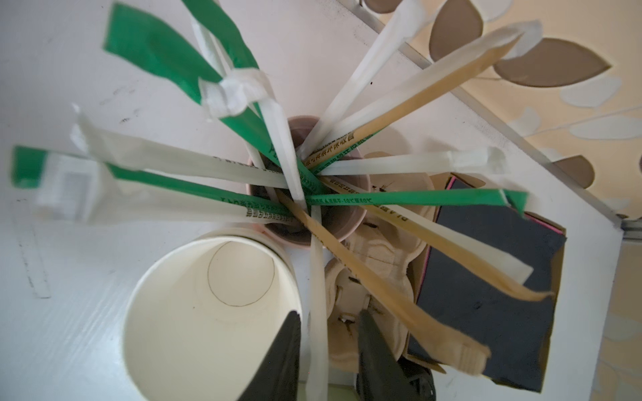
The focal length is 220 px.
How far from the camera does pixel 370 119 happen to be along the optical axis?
12.5 centimetres

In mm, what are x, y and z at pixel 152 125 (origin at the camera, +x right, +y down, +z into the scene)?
(-193, -74, 248)

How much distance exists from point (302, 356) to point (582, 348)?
1.633 ft

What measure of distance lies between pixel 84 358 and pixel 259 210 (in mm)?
252

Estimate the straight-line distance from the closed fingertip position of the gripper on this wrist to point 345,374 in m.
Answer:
0.241

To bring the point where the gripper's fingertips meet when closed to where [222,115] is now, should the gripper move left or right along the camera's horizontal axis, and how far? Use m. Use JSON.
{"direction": "left", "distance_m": 0.032}

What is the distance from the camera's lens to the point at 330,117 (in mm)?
142

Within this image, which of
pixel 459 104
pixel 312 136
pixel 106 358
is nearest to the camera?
pixel 312 136

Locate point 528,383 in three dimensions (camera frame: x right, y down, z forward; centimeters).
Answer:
(25.4, 21.9, 28.2)

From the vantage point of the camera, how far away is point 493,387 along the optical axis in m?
0.335

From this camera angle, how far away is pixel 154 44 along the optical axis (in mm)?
51

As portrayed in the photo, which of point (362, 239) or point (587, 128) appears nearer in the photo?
point (362, 239)

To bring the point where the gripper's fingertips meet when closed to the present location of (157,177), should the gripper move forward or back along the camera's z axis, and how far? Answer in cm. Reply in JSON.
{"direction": "back", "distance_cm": 2.2}

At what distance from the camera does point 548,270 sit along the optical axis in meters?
0.309

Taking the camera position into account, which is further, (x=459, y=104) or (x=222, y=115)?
(x=459, y=104)

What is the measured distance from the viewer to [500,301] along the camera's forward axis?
28.8cm

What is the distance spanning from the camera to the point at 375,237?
24.5 cm

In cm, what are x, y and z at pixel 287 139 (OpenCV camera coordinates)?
(-1.6, -2.3, 9.4)

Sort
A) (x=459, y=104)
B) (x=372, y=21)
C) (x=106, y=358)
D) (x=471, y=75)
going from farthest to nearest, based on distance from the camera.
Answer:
(x=459, y=104), (x=372, y=21), (x=106, y=358), (x=471, y=75)

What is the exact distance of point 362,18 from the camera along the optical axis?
335mm

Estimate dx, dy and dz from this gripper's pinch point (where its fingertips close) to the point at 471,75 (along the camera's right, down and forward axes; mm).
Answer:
(63, -101, 4)

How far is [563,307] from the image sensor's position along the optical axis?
1.279 feet

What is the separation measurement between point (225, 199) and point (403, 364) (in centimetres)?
27.6

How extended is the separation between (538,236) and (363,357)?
0.359 m

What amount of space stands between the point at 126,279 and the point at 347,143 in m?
0.259

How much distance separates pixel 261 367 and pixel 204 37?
0.099 m

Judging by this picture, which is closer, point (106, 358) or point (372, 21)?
point (106, 358)
